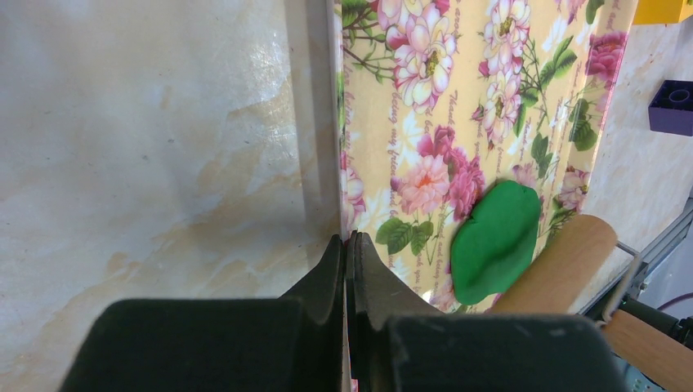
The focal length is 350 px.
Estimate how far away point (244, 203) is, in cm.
12.4
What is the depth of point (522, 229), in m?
0.23
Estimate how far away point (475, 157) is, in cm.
18.6
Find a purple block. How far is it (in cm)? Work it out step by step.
Location: (670, 109)
Edge pixels: (670, 80), (670, 133)
Apparent span = 133 - 80 = 53 px
True span ≈ 4.9 cm
Distance from the camera = focal length · true span / apparent span = 350 · 4.9 / 53 = 32.4 cm
